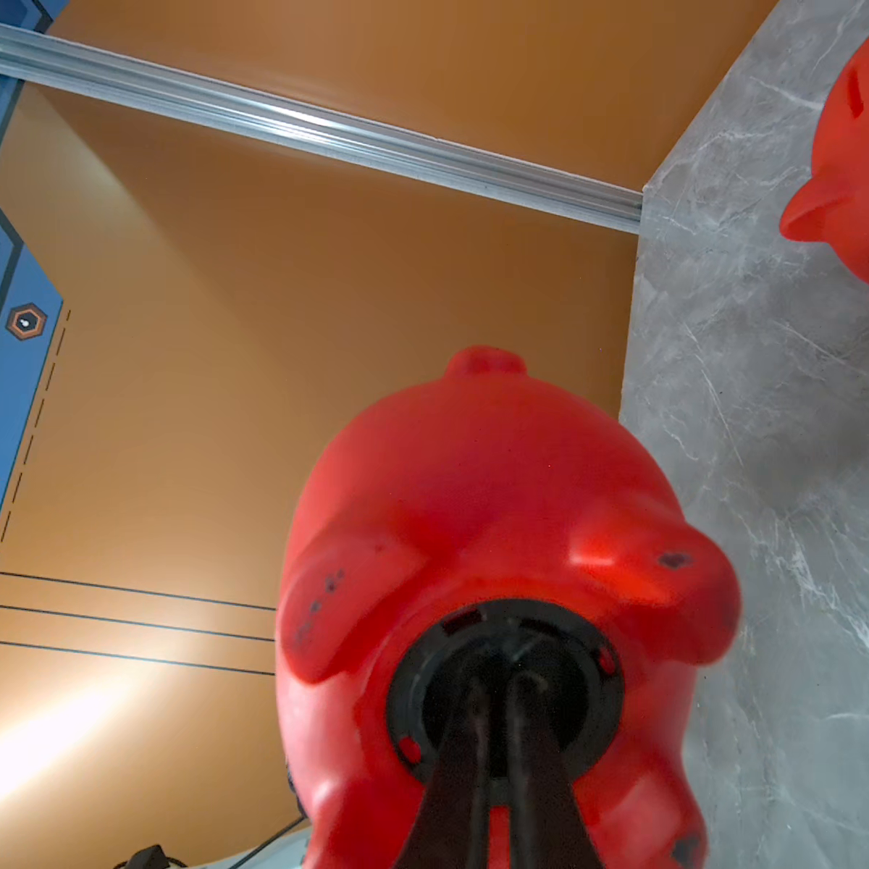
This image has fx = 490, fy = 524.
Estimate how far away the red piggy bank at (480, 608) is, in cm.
7.4
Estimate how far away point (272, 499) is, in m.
0.646
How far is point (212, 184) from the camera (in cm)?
67.1
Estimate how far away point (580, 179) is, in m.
0.746
